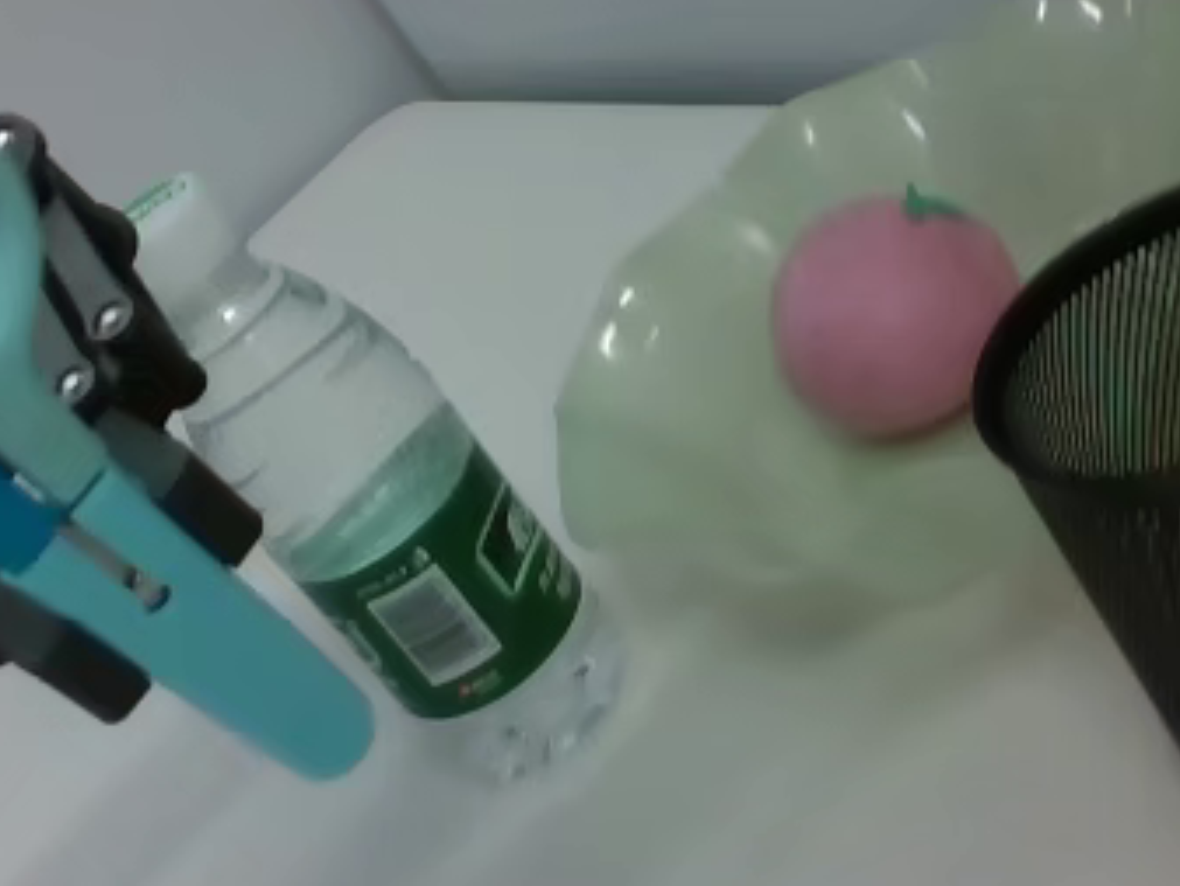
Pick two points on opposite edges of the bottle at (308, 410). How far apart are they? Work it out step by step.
Actual size ≈ 18.0 cm
Edge pixels: (147, 198), (566, 750)
Apparent size = sqrt((566 - 147)^2 + (750 - 198)^2) = 693 px
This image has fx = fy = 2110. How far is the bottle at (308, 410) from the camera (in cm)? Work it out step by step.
Depth = focal length * actual size / apparent size = 2110 * 18.0 / 693 = 54.8 cm
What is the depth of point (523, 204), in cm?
83.4
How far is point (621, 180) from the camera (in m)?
0.800
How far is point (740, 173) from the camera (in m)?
0.624
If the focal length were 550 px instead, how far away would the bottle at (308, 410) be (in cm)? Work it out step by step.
Depth = focal length * actual size / apparent size = 550 * 18.0 / 693 = 14.3 cm
